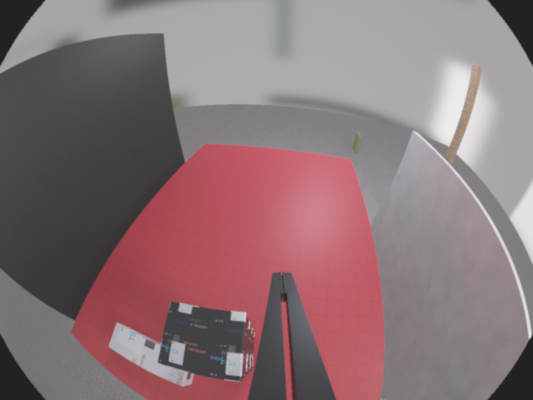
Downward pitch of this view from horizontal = 42°
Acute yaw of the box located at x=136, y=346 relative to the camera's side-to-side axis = 7°
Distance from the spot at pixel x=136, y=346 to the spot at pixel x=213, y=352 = 8.3 inches
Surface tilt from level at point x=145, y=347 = 0°
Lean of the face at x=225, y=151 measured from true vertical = 90°
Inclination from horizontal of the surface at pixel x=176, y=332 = 0°
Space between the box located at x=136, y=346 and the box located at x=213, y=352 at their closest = 0.7 inches
